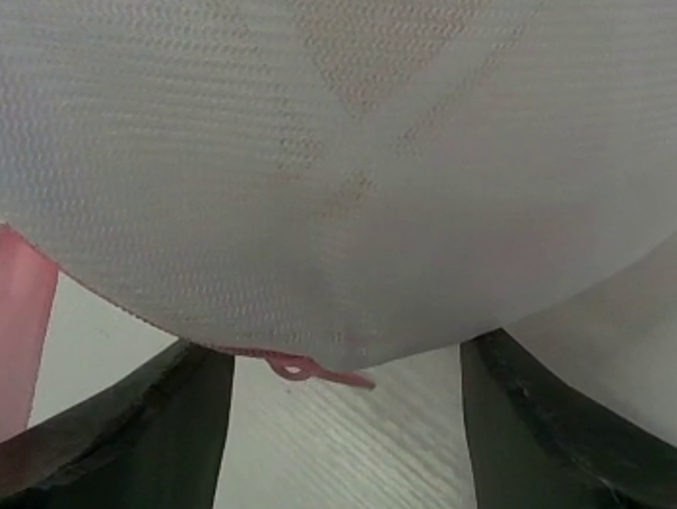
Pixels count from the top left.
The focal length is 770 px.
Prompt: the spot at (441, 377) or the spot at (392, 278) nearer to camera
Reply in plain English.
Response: From the camera's viewpoint, the closer of the spot at (441, 377) and the spot at (392, 278) is the spot at (392, 278).

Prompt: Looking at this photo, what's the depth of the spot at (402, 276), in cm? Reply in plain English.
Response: The distance from the camera to the spot at (402, 276) comes out to 10.3 cm.

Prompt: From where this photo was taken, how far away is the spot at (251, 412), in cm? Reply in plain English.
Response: The spot at (251, 412) has a depth from the camera of 22.4 cm.

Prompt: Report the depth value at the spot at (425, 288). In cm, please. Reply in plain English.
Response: The spot at (425, 288) lies at roughly 10.6 cm from the camera.

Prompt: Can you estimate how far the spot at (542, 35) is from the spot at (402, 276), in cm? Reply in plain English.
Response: A string stretched from the spot at (402, 276) to the spot at (542, 35) would measure 3.6 cm.

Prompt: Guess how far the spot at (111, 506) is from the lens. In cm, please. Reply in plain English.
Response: Relative to the camera, the spot at (111, 506) sits at a depth of 8.2 cm.

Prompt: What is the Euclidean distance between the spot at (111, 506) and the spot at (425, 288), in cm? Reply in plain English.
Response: The spot at (111, 506) and the spot at (425, 288) are 4.9 cm apart.

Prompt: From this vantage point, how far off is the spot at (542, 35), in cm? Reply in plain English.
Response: The spot at (542, 35) lies at roughly 8.5 cm from the camera.

